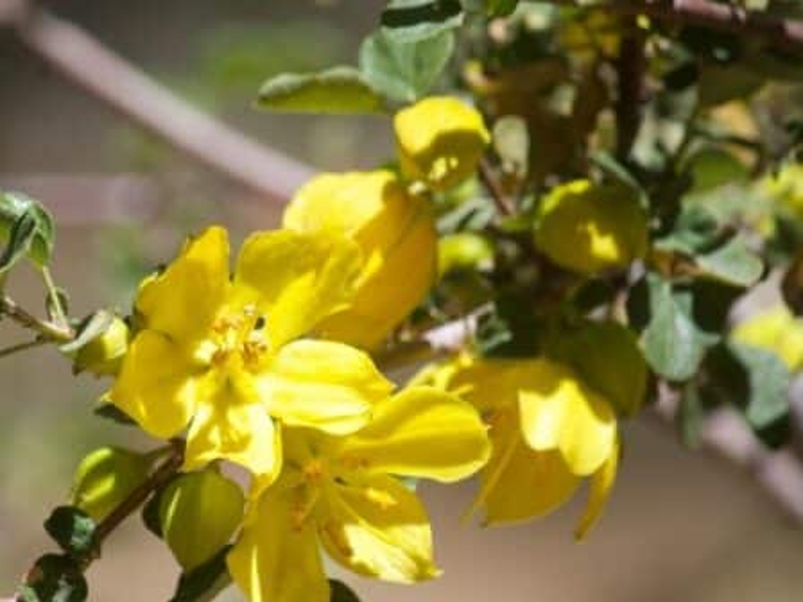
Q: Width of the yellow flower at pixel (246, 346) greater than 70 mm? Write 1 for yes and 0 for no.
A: 0
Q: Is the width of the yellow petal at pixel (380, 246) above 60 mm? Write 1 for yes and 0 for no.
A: 0
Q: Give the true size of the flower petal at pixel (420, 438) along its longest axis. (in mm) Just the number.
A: 20
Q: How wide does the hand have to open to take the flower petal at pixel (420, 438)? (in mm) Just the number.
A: 13
